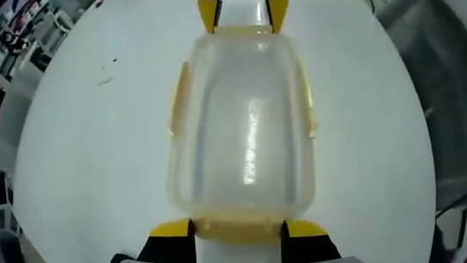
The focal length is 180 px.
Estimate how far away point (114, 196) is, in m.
0.206
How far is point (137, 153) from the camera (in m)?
0.223
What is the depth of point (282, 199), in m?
0.166
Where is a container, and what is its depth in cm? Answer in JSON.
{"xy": [242, 159], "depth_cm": 18.7}
